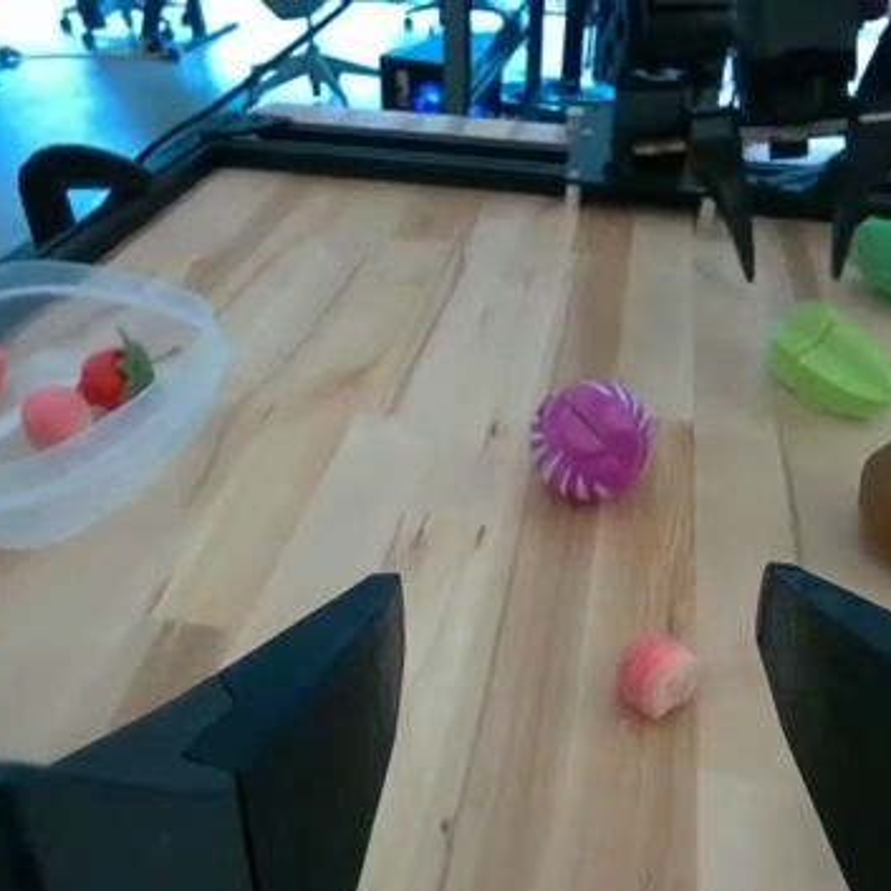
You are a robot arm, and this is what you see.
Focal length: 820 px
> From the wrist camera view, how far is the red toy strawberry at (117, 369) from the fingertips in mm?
About 357 mm
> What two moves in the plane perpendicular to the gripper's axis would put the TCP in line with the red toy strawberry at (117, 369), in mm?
Left 200 mm, down 38 mm
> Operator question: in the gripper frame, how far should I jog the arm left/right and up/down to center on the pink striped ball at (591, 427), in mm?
Right 28 mm, down 53 mm
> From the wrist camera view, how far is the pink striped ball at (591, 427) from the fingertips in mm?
About 253 mm
